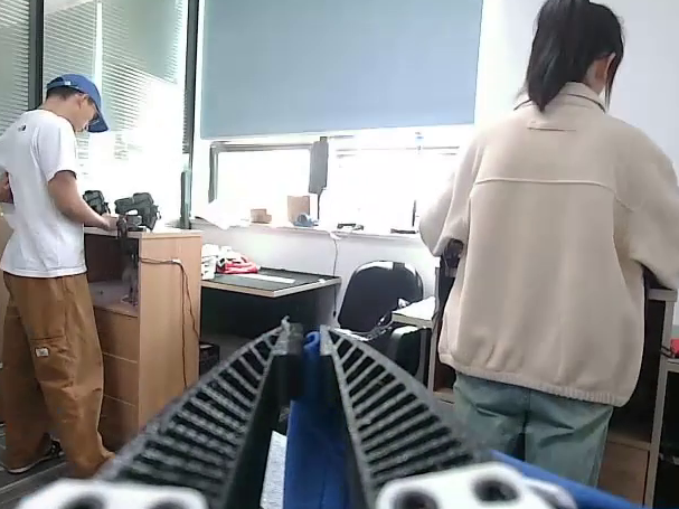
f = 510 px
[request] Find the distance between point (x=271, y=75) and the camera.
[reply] Estimated at 2.827 meters.
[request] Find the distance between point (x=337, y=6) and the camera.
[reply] Estimated at 2.590 meters.
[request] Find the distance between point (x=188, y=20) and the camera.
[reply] Estimated at 3.108 meters.
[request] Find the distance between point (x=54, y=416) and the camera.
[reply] Estimated at 1.720 meters.
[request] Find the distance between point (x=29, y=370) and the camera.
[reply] Estimated at 1.814 meters.
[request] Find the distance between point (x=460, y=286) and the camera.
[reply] Estimated at 1.209 meters.
